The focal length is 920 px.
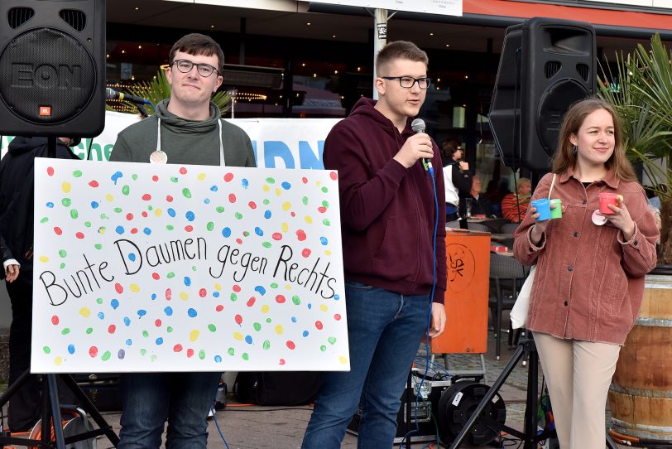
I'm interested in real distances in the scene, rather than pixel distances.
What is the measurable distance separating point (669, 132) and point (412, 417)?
88.4 inches

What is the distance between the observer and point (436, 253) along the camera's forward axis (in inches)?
152

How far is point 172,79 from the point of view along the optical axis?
3.50m

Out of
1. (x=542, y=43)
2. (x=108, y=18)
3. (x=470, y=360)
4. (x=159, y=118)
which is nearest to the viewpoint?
(x=159, y=118)

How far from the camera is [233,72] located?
40.4 ft

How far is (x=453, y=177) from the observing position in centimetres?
1041

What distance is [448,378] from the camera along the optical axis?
18.3 ft

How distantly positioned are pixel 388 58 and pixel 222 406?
3150 mm

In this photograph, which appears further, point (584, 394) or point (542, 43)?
point (542, 43)

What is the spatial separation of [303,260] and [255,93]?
10.5m

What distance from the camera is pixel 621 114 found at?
18.7 ft

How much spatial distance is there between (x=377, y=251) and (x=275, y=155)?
114 inches

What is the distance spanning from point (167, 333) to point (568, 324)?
68.7 inches

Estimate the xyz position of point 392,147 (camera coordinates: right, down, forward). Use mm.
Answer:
(228, -308, 3689)

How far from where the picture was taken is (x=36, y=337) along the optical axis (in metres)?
3.08

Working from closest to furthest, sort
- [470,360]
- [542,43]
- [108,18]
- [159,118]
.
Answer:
1. [159,118]
2. [542,43]
3. [470,360]
4. [108,18]

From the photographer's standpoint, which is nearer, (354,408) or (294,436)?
(354,408)

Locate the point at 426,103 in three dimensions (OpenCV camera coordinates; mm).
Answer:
(1479, -1965, 14953)

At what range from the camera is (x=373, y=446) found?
12.3 feet

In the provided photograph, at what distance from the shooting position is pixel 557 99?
15.8ft

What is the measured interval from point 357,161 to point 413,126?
32 centimetres

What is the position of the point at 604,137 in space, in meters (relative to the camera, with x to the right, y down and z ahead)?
(1.17, -0.38, 3.98)

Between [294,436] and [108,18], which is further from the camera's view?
[108,18]
